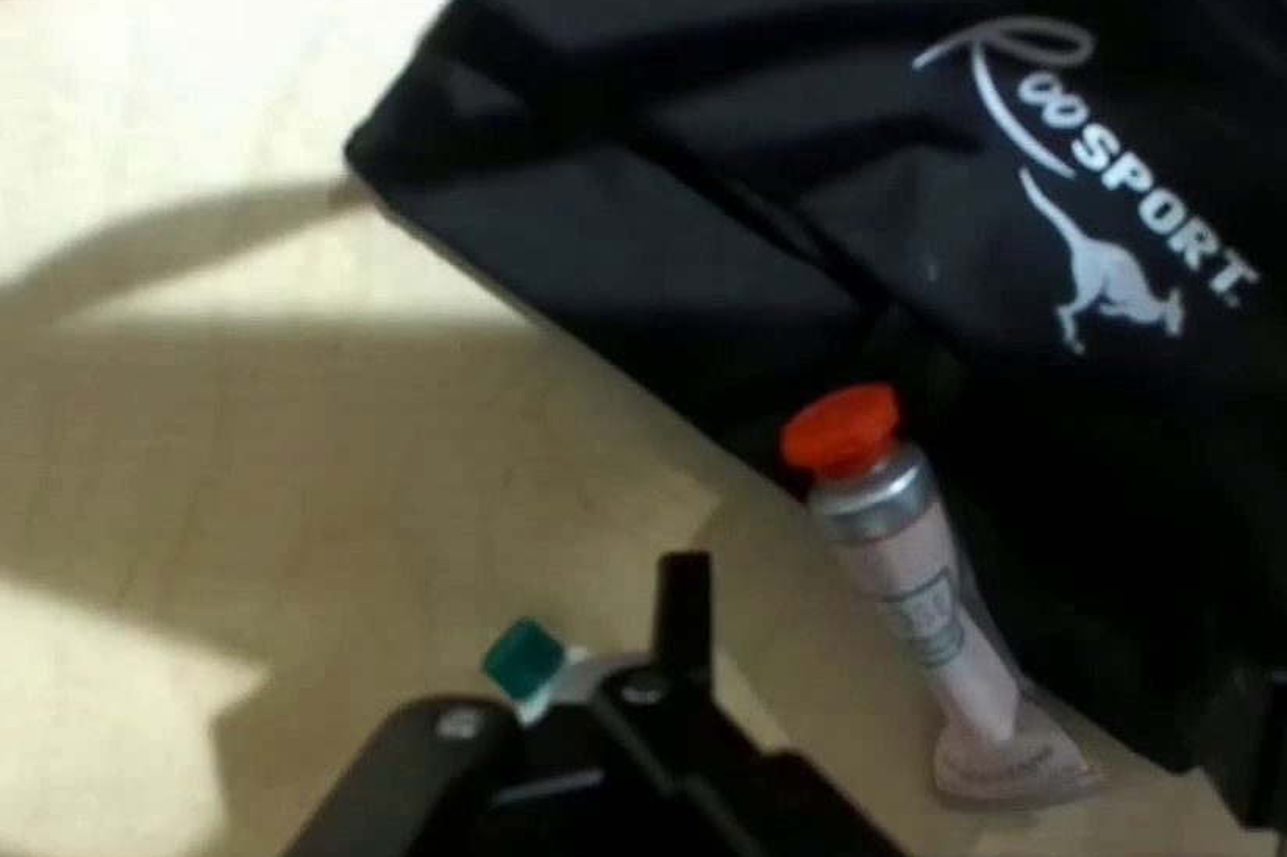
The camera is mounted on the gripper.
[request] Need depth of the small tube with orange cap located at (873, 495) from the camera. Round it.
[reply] 16 cm
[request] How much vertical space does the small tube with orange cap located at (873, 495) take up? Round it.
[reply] 3 cm
